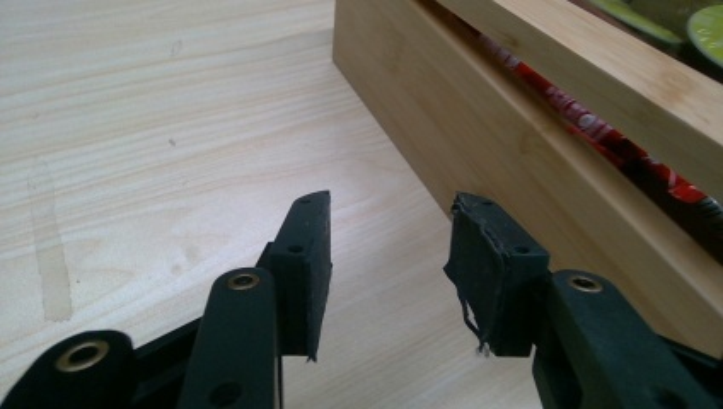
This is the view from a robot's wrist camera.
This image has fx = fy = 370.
What's farther from the viewpoint: the surface at [451, 375] or the surface at [606, 215]?
That's the surface at [451, 375].
I'd like the distance from the camera to the surface at [186, 97]. A rough figure will do.
The surface at [186, 97] sits about 0.21 m away.
Which of these two is further from the camera: the surface at [468, 101], the surface at [422, 195]?
Farther: the surface at [422, 195]
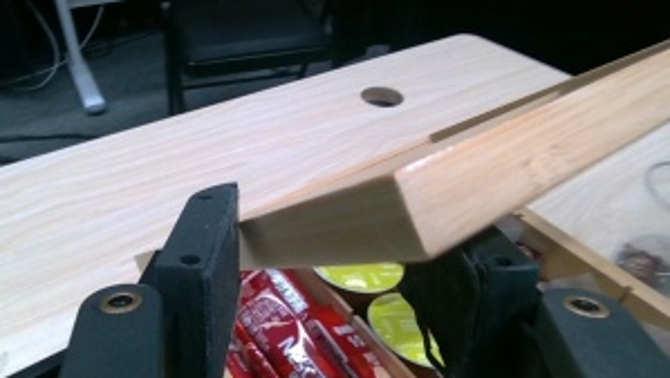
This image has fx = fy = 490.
What's farther from the viewpoint: the surface at [274, 59] or the surface at [249, 153]?
That's the surface at [274, 59].
I'd like the distance from the camera to the surface at [180, 325]. A rough figure will do.
The surface at [180, 325] sits about 0.07 m away.
Which of these two is further from the camera: the surface at [173, 83], the surface at [151, 144]?
Farther: the surface at [173, 83]
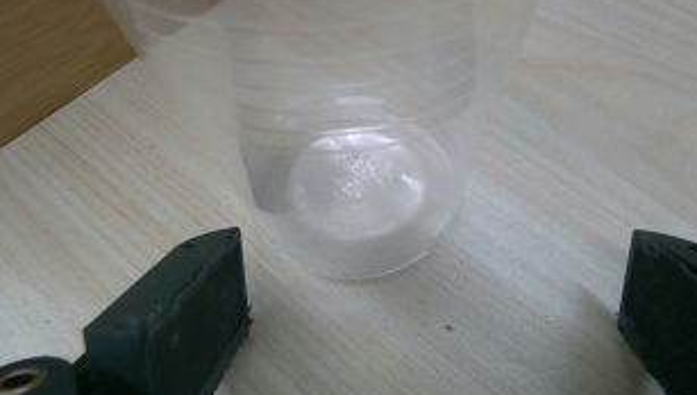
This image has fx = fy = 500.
What's farther from the viewpoint: the surface at [216, 166] or the surface at [294, 312]?
That's the surface at [216, 166].
I'd like the distance from the camera to the surface at [380, 207]. A rough figure will do.
The surface at [380, 207] sits about 0.11 m away.
